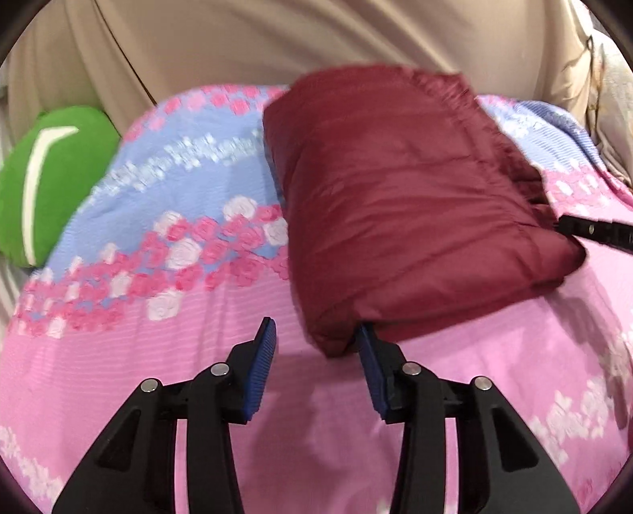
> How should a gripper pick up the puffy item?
Pinch a fold gently, then lift.
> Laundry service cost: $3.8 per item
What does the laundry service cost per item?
It costs $3.8 per item.
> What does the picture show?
A gripper's black fingers reach toward a folded, puffy dark red item on a pink and blue floral cloth, with a green rounded object off to the left.
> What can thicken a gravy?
Cornstarch or flour.
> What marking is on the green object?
It has a white stripe on it.
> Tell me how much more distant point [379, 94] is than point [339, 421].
7.9 centimetres
